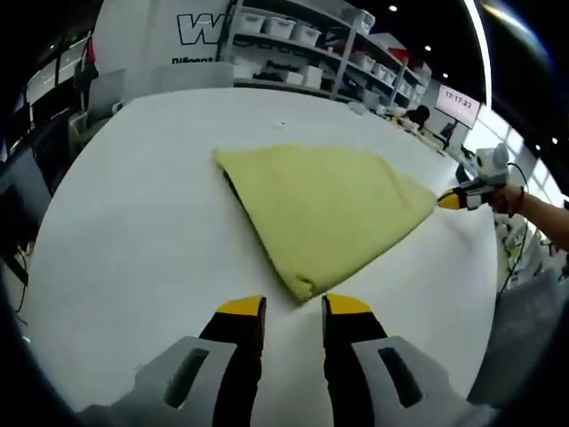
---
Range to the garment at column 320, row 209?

It's about 206mm away.

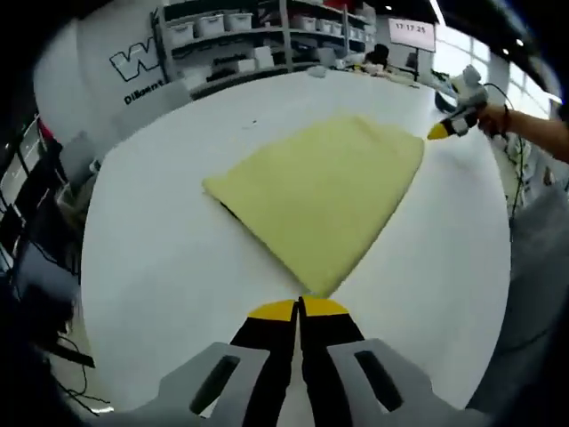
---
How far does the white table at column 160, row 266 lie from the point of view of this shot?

179mm from the camera.

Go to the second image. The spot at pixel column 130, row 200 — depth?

I'd estimate 265mm.

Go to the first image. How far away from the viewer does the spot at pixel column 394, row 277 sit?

Maybe 163mm.

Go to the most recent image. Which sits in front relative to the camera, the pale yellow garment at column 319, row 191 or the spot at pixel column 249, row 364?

That's the spot at pixel column 249, row 364.

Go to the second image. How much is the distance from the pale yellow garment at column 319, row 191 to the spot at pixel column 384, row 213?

Around 85mm, point to point.

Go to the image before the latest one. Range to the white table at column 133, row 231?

The depth is 133mm.

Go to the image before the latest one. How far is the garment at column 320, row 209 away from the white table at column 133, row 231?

roughly 196mm

